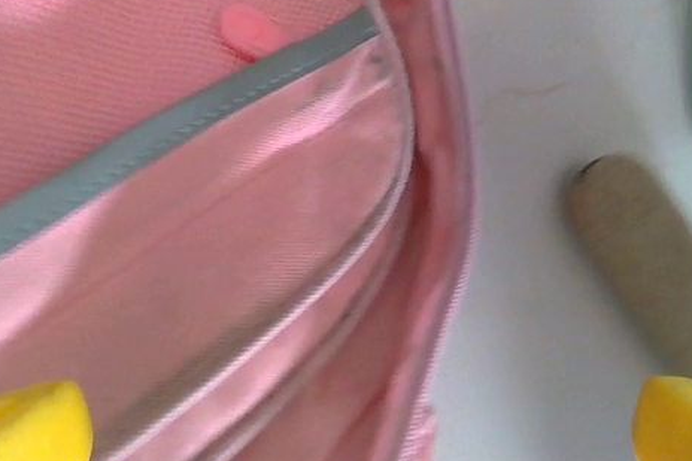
(1) Where should a robot be, right or left of the grey strip @ x=193, y=121, to push it away from the side edge of the picture it's nearest?
Solution: Left
(2) Would at least one of these be false in the camera view: 'the grey strip @ x=193, y=121 is right of the gripper', 'the gripper is left of the grey strip @ x=193, y=121'?
Solution: Yes
